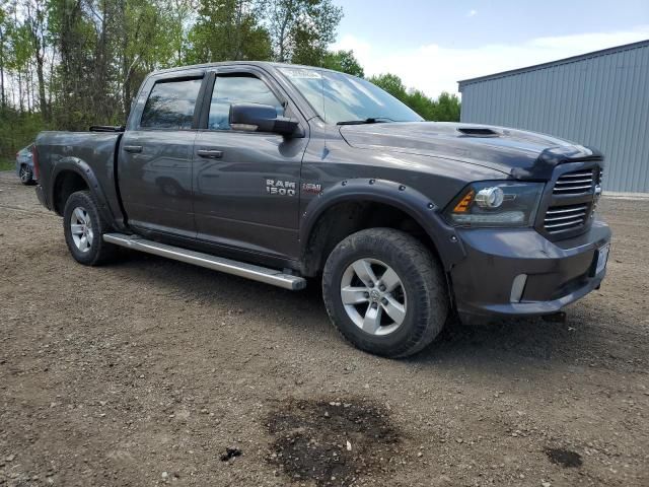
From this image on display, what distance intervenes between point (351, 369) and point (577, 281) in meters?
1.50

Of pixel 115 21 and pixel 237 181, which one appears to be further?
pixel 115 21

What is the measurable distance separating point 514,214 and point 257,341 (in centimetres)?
188

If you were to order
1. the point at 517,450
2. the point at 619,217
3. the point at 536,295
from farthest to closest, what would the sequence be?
1. the point at 619,217
2. the point at 536,295
3. the point at 517,450

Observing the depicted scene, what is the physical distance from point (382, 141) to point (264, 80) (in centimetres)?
123

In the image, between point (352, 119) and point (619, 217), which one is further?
point (619, 217)

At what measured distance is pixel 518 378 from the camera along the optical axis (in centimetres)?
314

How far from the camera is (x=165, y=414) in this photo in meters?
2.69

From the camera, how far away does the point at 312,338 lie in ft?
12.2

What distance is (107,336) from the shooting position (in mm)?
3705

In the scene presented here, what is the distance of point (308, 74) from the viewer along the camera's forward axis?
415cm

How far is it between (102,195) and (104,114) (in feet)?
74.2

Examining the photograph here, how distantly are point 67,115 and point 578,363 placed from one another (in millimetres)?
26654

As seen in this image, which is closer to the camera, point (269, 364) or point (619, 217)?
point (269, 364)

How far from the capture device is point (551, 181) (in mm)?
2980

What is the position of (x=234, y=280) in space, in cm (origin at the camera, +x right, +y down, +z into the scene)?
(-86, 36, 510)

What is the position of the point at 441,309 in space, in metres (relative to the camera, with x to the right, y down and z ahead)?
(0.69, 0.39, 3.13)

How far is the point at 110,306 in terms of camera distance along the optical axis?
4.34 metres

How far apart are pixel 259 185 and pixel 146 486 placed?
7.17 feet

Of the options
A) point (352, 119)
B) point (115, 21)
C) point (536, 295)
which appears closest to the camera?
point (536, 295)

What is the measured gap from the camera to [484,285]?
9.59 ft

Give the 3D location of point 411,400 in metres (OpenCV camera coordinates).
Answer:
(0.47, 0.85, 2.87)

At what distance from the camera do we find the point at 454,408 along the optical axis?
9.16ft
